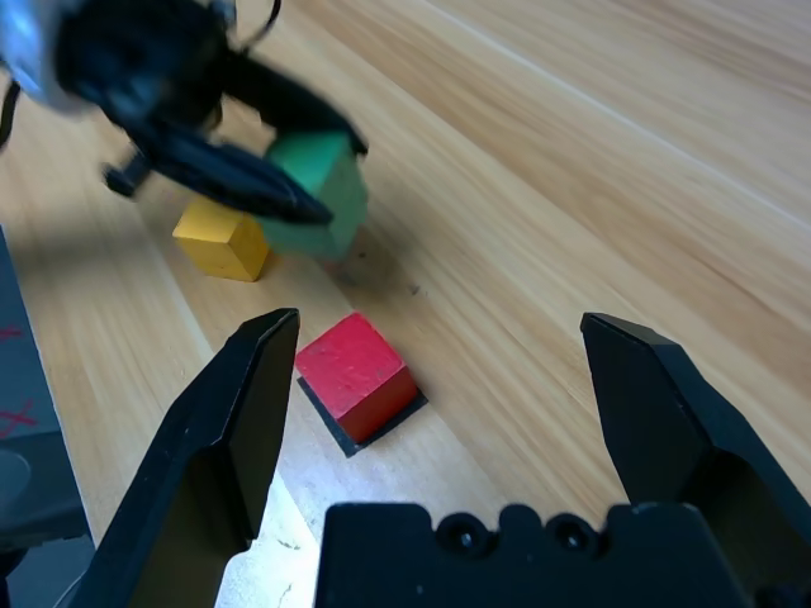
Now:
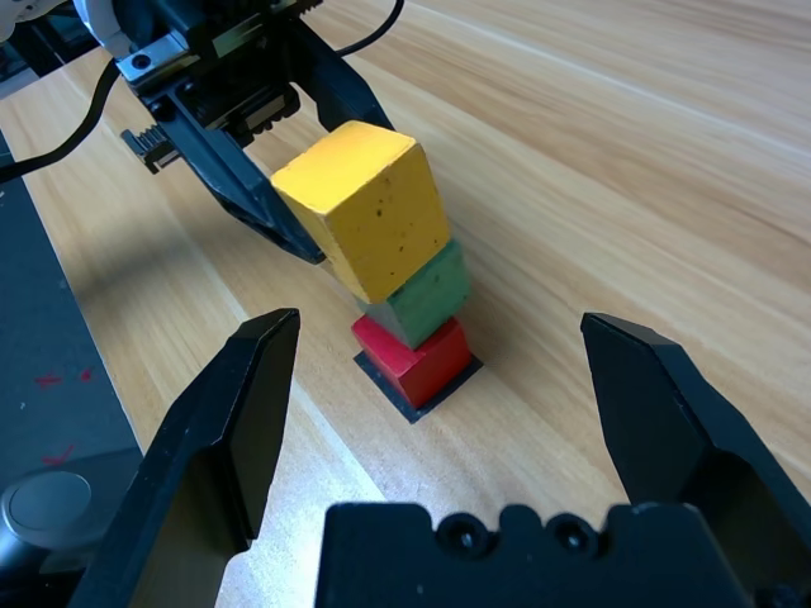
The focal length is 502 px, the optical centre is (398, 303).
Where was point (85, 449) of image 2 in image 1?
[44, 405]
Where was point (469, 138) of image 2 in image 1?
[445, 150]
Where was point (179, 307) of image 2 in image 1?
[125, 302]
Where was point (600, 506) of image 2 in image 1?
hidden
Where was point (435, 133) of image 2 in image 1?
[411, 140]
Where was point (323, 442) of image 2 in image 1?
hidden
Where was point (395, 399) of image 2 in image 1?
[334, 429]
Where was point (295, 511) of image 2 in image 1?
hidden
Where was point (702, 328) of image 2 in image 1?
hidden
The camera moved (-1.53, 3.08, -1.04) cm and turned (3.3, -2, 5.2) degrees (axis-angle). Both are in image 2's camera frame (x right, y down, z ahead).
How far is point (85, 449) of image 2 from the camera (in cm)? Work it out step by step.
In image 1: (44, 405)
Lens distortion: small
Without the rotation = (44, 405) rotated by (-3.3, 2, -5.2) degrees = (76, 464)
Shift in y = 464 - 449 = 15 px
Pixels from centre = 464 - 303 = 161 px
Depth = (focal length * move down - pixels from centre * move ahead) / shift = (502 * 3.08 - 161 * (-1.04)) / 15 = (1546.16 - (-167.44)) / 15 = 1713.6 / 15 = 114.2 cm
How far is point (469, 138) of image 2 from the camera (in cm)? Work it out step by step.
In image 1: (445, 150)
Lens distortion: small
Without the rotation = (445, 150) rotated by (-3.3, 2, -5.2) degrees = (449, 176)
Shift in y = 176 - 138 = 38 px
Pixels from centre = 176 - 303 = -127 px
Depth = (focal length * move down - pixels from centre * move ahead) / shift = (502 * 3.08 - (-127) * (-1.04)) / 38 = (1546.16 - 132.08) / 38 = 1414.08 / 38 = 37.2 cm
